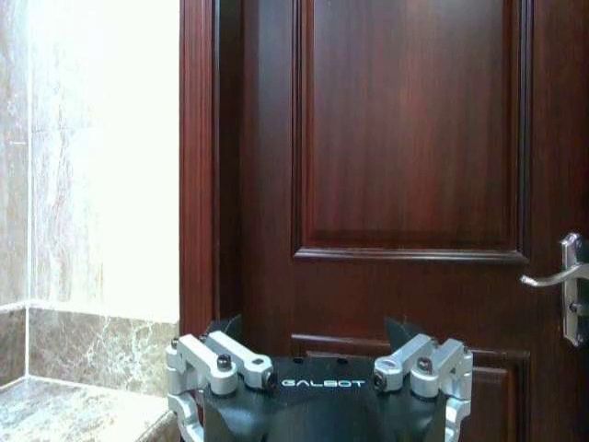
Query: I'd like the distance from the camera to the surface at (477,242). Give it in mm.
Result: approx. 581 mm
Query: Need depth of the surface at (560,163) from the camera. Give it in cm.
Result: approx. 55.1 cm
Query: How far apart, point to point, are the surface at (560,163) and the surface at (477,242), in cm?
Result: approx. 17.7 cm
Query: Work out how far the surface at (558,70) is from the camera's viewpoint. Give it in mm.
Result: approx. 553 mm
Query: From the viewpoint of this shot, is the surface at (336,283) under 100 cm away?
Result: yes
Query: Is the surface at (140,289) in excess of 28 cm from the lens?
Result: yes
